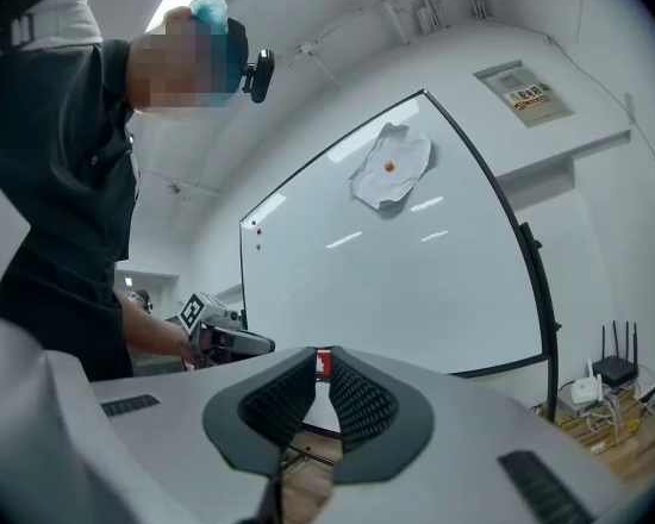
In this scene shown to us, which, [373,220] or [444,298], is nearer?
[444,298]

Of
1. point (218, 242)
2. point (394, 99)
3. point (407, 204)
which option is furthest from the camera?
point (218, 242)

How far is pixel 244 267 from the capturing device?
3.339 feet

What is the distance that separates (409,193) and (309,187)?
1.412 ft

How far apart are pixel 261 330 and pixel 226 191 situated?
2384 mm

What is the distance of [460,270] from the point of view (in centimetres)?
39.9

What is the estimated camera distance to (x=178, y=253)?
2.983m

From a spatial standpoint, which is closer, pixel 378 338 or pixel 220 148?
pixel 378 338

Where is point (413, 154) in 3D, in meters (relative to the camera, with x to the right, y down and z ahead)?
(0.267, -0.333, 0.479)

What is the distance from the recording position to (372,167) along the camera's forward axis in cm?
56.8

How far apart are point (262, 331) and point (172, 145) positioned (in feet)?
7.857

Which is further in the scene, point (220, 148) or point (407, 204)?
point (220, 148)

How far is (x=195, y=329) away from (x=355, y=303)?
0.445m

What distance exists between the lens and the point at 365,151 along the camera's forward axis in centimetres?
59.4

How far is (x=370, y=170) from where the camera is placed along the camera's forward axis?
0.570 metres

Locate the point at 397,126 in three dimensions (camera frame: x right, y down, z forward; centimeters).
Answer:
(23.1, -44.6, 49.3)

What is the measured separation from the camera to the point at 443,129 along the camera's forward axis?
0.429 m

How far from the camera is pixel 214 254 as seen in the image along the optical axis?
2388 millimetres

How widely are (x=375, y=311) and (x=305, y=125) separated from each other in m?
1.842

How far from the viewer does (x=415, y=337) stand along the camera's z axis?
1.477 ft

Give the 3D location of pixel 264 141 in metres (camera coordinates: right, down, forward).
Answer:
(-0.772, -1.502, 1.926)

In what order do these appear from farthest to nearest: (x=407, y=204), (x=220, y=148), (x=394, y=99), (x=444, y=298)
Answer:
1. (x=220, y=148)
2. (x=394, y=99)
3. (x=407, y=204)
4. (x=444, y=298)

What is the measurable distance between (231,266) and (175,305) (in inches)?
103.69
